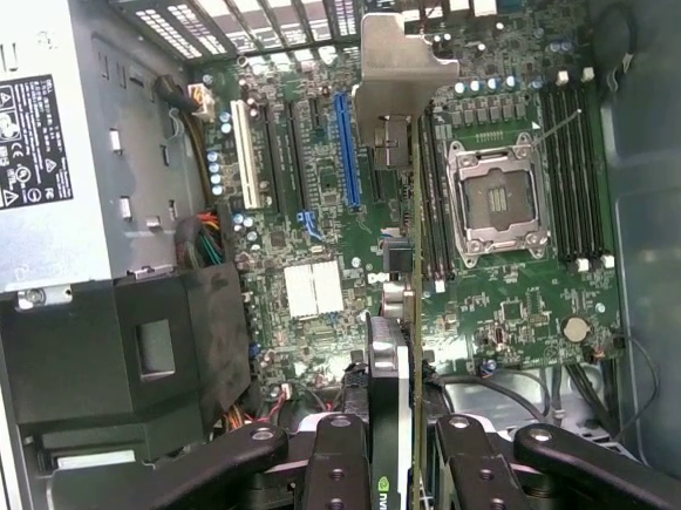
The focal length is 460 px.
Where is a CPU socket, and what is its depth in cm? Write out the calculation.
Pixel: (494, 182)
Opposite edges: (491, 148), (504, 252)
Apparent size = sqrt((504 - 491)^2 + (252 - 148)^2) = 105 px
Actual size: about 8.4 cm
Distance from the camera = focal length * actual size / apparent size = 460 * 8.4 / 105 = 36.8 cm
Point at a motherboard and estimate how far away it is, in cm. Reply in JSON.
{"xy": [519, 293], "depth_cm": 38.0}
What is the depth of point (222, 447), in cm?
9.6
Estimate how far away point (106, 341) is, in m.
0.24
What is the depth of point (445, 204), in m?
0.38
